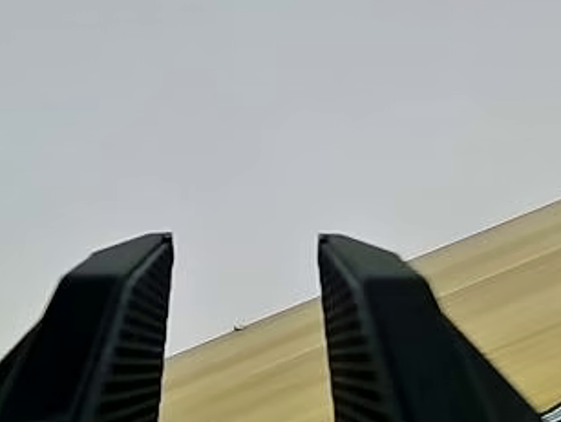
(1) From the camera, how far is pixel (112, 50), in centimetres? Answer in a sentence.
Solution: The camera is separated from pixel (112, 50) by 68.9 centimetres.
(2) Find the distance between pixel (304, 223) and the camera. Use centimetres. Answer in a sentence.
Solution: The distance between the lens and pixel (304, 223) is 77.3 centimetres.
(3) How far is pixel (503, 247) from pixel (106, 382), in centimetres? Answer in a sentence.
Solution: Pixel (503, 247) and pixel (106, 382) sit about 74.8 centimetres from each other.
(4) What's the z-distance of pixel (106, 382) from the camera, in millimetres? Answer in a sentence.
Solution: Pixel (106, 382) sits 60 millimetres from the camera.
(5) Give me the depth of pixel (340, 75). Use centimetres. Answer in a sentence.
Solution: Pixel (340, 75) is at a depth of 74.8 centimetres.
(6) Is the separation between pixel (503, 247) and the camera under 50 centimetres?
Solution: No
